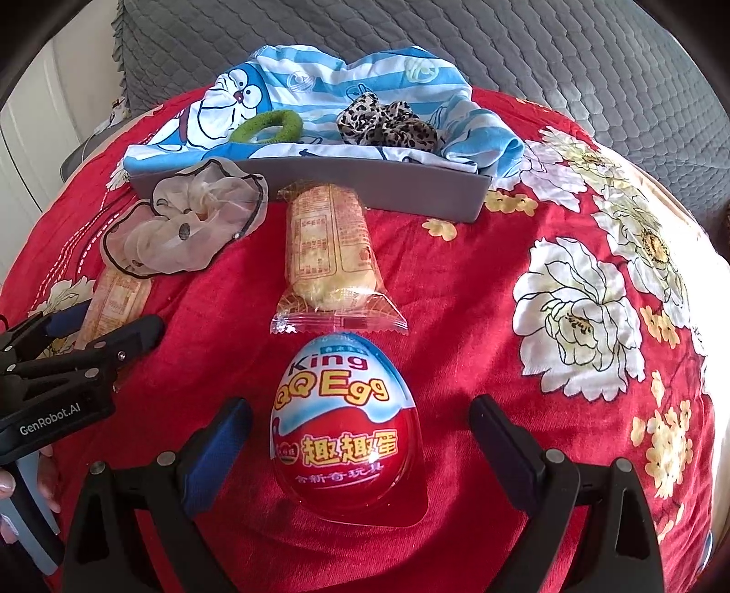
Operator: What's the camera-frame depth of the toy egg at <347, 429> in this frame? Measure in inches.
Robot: The camera is 2.8in from the toy egg at <347, 429>.
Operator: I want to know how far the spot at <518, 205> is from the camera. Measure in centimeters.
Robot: Approximately 16.3cm.
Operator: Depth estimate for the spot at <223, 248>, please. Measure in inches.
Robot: About 5.3in from the camera.
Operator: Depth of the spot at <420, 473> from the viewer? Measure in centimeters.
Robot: Depth: 8.0cm.
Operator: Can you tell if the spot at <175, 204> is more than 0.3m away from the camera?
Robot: No
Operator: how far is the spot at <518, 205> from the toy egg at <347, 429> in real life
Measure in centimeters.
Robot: About 18.3cm.
